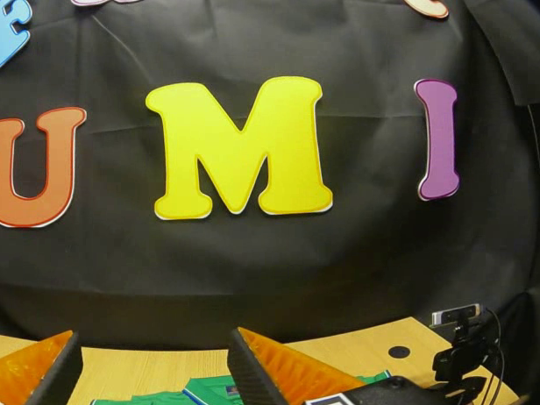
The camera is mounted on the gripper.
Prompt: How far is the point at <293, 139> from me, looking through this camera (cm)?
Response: 53.6

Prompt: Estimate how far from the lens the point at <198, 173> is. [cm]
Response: 48.9

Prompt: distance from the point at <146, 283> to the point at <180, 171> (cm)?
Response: 25.2

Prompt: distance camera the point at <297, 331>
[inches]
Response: 23.4

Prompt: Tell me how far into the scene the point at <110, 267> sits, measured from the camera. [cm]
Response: 45.4

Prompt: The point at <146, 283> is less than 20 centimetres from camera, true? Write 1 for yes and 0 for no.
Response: 0

